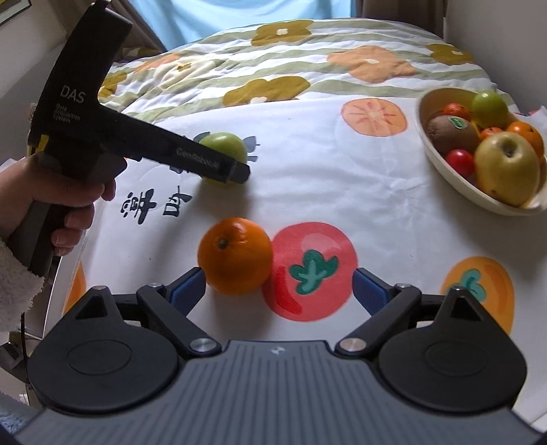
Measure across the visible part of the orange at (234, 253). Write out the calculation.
Physical size ≈ 5.4 cm
Endpoints: (219, 222), (252, 290)
Apparent size = √((252 − 219)² + (290 − 222)²) = 76 px
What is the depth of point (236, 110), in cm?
32.7
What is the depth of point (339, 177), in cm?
23.6
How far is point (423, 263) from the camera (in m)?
0.177
